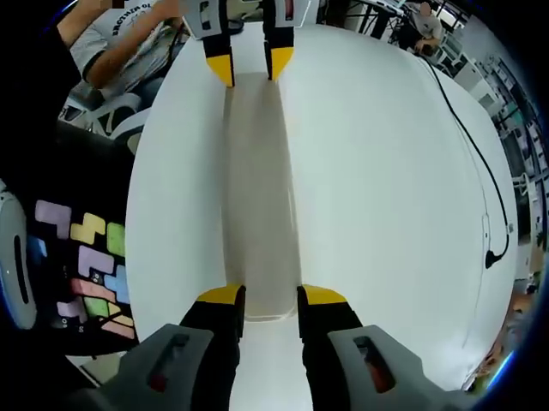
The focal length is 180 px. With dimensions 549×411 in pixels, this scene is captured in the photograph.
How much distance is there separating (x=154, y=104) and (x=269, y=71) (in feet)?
0.547

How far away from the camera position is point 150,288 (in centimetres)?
13.9

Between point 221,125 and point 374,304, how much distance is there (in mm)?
242

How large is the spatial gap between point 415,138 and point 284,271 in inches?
9.41

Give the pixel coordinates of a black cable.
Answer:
[496, 184]

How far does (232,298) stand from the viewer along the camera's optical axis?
0.086m

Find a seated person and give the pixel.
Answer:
(120,38)

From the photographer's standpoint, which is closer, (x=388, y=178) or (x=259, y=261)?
(x=259, y=261)

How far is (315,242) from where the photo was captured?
5.96 inches

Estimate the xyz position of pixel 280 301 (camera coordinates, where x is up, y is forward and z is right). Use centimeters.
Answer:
(-6.4, 10.7, 0.5)

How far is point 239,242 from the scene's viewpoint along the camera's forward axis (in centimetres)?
11.6

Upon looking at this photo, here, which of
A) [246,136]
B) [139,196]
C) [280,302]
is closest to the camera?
[280,302]

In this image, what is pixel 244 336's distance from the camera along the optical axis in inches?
5.24

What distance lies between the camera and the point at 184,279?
143 millimetres

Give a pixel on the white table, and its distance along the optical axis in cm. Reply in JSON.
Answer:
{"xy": [377, 188], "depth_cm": 16.2}

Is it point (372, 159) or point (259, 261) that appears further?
point (372, 159)

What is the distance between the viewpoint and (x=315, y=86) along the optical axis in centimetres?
18.6

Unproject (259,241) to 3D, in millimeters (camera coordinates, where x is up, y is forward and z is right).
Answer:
(-23, 115, -9)

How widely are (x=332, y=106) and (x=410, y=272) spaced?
20.8 cm

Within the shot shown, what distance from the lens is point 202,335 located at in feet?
0.176
